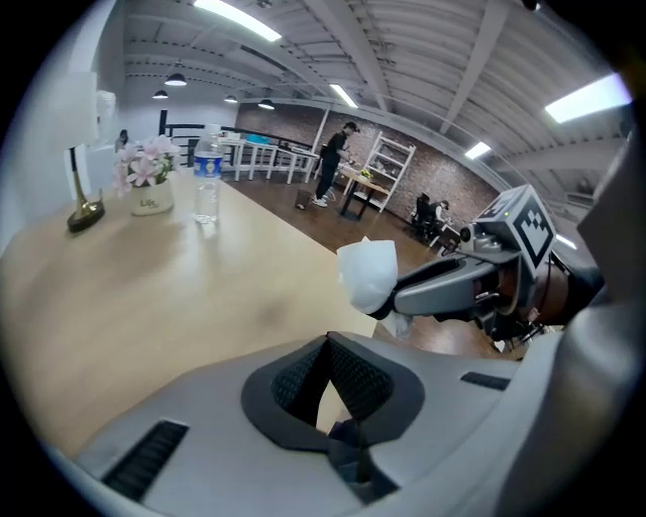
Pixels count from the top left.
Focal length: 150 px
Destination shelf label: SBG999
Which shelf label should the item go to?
Shelf SBG999

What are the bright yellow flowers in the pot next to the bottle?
The flowers are pale pink, not yellow.

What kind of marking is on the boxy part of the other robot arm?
It has a black-and-white square marker pattern, like a fiducial tag.

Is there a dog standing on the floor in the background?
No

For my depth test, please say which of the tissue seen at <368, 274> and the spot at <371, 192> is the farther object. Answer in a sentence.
Of the pair the tissue seen at <368, 274> and the spot at <371, 192>, the one farther out is the spot at <371, 192>.

